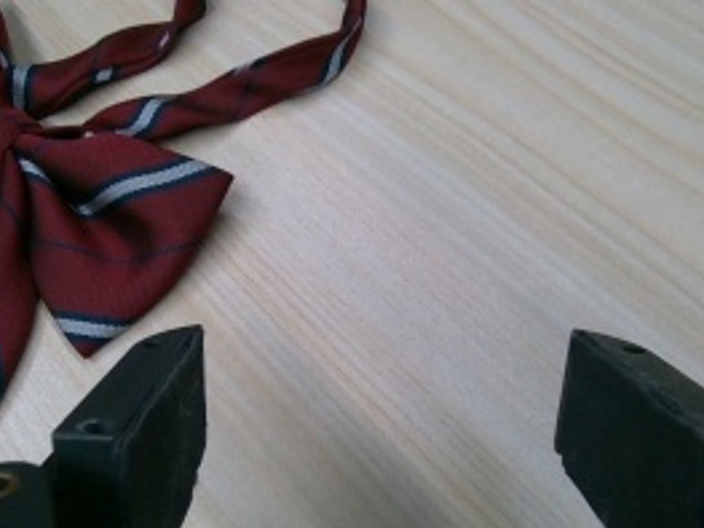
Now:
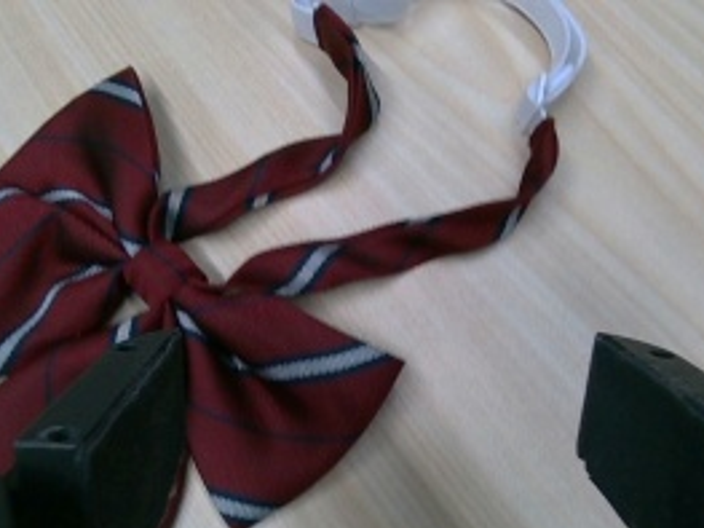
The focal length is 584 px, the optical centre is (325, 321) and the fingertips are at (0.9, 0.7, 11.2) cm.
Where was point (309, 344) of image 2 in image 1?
[143, 162]
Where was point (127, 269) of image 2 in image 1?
out of view
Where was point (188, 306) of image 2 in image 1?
[28, 150]
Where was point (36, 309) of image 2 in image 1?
out of view
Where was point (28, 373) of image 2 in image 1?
out of view
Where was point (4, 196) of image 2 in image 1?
out of view
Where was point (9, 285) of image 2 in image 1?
out of view
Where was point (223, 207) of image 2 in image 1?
[67, 79]
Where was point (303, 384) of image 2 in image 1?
[140, 197]
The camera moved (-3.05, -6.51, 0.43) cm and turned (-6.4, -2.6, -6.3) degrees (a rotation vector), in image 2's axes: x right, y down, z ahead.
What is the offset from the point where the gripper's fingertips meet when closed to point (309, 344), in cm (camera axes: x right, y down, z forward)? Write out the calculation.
Same point in image 1: (143, 162)
Lens distortion: small
Corrected for the turn = (143, 162) rotated by (6.4, 2.6, 6.3) degrees = (188, 74)
Disparity in y = 74 - 344 = -270 px
Pixels from centre = 74 - 321 = -247 px
Depth = (focal length · move down - pixels from centre · move ahead) / disparity = (584 · (-6.51) - (-247) · 0.43) / (-270) = (-3801.84 - (-106.21)) / (-270) = -3695.63 / (-270) = 13.7 cm
Right of the camera = (x - centre x) · depth / focal length = (309 - 325) · 13.7 / 584 = -0.4 cm
Down from the camera = (y - centre y) · depth / focal length = (344 - 321) · 13.7 / 584 = 0.5 cm
From the fingertips = (right, down, depth) - fingertips = (-0.4, 0.5, 13.7) - (0.9, 0.7, 11.2) = (-1.3, -0.2, 2.5) cm
Between the fingers? no
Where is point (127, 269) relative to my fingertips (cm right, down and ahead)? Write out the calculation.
Same point in image 1: out of view, so can't triangulate
Depth by eye ≈ 14.7 cm
Right of the camera = (x - centre x) · depth / focal length = (127 - 325) · 14.7 / 584 = -5.0 cm
Down from the camera = (y - centre y) · depth / focal length = (269 - 321) · 14.7 / 584 = -1.3 cm
From the fingertips = (right, down, depth) - fingertips = (-5.0, -1.3, 14.7) - (0.9, 0.7, 11.2) = (-5.9, -2.0, 3.5) cm
Between the fingers? no
